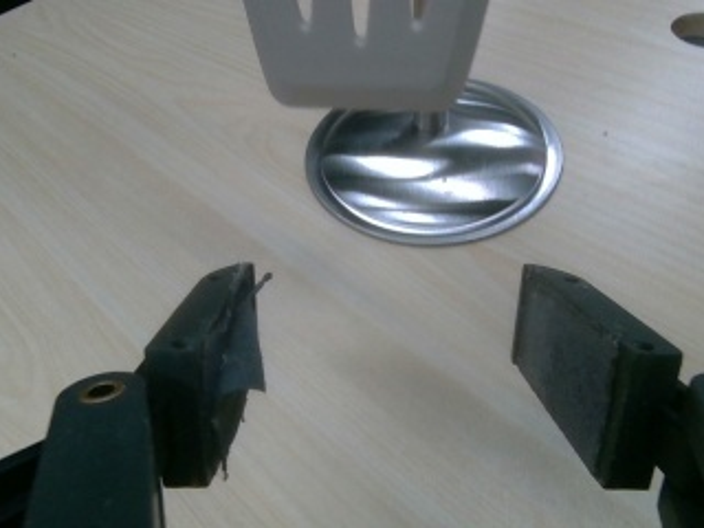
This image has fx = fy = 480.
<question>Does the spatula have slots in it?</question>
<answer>Yes, it has slots.</answer>
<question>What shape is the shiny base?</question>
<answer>Round, like a disc</answer>
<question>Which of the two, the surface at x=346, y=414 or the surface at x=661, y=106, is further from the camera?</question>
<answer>the surface at x=661, y=106</answer>
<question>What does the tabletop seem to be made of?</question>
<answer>It seems to be made of light wood or a wood-look laminate.</answer>
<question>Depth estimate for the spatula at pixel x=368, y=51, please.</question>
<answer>151 mm</answer>
